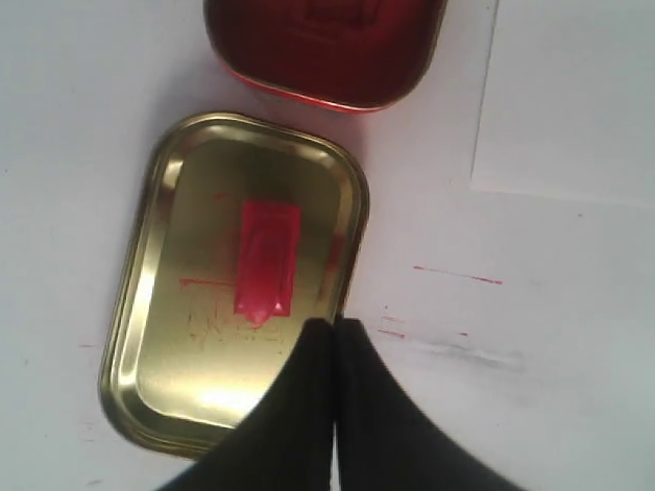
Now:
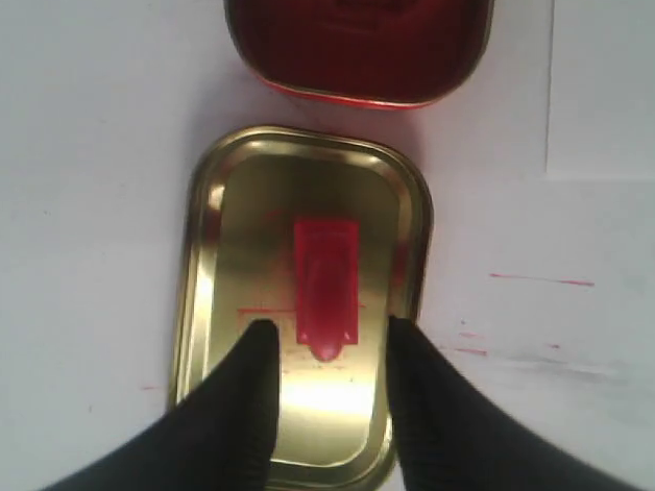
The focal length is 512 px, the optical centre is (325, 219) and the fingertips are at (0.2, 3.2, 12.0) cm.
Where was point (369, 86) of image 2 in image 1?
[326, 88]
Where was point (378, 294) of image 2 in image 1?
[312, 277]
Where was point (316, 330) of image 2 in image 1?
[252, 300]
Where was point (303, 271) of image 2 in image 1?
[246, 246]
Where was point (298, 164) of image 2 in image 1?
[253, 151]
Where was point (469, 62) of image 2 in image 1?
[414, 78]
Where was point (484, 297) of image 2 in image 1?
[407, 286]
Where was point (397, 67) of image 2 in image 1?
[352, 75]
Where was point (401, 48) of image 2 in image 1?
[357, 59]
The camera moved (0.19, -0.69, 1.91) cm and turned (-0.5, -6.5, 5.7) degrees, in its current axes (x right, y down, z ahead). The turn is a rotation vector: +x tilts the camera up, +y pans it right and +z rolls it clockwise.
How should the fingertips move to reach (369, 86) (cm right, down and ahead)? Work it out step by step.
Match in image 1: (326, 88)
Lens distortion: small
Without the rotation = (326, 88) rotated by (0.5, 6.5, -5.7) degrees = (371, 80)
Disparity in y = 80 - 86 = -6 px, too small to triangulate
Estimated depth ≈ 16.7 cm
Right of the camera = (x - centre x) · depth / focal length = (369 - 325) · 16.7 / 512 = 1.4 cm
Down from the camera = (y - centre y) · depth / focal length = (86 - 219) · 16.7 / 512 = -4.3 cm
Offset = (right, down, depth) - fingertips = (1.4, -4.3, 16.7) - (0.2, 3.2, 12.0) = (1.2, -7.5, 4.7) cm
Between the fingers? no
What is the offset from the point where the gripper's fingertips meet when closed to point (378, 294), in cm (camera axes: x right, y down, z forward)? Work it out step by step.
Match in image 1: (312, 277)
Lens distortion: small
Without the rotation = (312, 277) rotated by (0.5, 6.5, -5.7) degrees = (376, 271)
Disparity in y = 271 - 294 = -23 px
Pixels from centre = 271 - 219 = 52 px
Depth = (focal length · move down - pixels from centre · move ahead) / disparity = (512 · (-0.69) - 52 · 1.91) / (-23) = (-353.28 - 99.32) / (-23) = -452.6 / (-23) = 19.7 cm
Right of the camera = (x - centre x) · depth / focal length = (378 - 325) · 19.7 / 512 = 2.0 cm
Down from the camera = (y - centre y) · depth / focal length = (294 - 219) · 19.7 / 512 = 2.9 cm
Offset = (right, down, depth) - fingertips = (2.0, 2.9, 19.7) - (0.2, 3.2, 12.0) = (1.8, -0.3, 7.7) cm
Between the fingers? no
